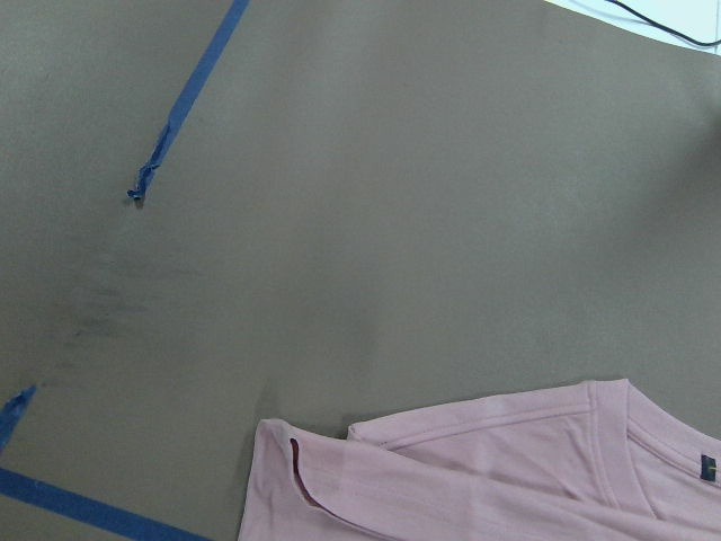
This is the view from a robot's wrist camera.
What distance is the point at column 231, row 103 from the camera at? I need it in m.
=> It's 0.320 meters away.
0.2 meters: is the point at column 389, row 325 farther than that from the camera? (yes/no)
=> Yes.
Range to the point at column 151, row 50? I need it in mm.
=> 326 millimeters, roughly.
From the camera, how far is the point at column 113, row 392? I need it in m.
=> Depth: 0.253 meters.
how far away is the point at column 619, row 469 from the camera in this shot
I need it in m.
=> The point at column 619, row 469 sits about 0.271 meters away.
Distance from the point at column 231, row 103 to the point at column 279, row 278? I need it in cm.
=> Close to 11.8 centimeters.
